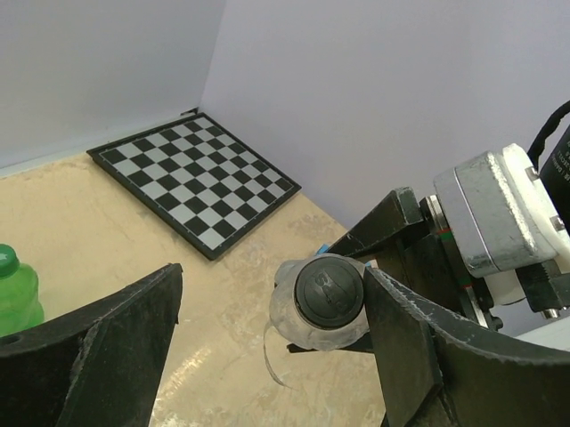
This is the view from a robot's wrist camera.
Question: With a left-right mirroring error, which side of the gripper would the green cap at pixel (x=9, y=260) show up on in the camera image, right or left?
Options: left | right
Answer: right

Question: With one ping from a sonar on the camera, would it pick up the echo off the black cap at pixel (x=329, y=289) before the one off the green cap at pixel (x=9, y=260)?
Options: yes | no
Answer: yes

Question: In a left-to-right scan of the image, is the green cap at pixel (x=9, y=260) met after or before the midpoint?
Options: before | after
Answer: before

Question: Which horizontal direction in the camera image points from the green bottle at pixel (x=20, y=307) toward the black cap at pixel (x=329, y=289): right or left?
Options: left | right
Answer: right

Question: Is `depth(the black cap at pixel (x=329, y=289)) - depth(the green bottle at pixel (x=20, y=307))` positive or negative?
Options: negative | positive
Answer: negative

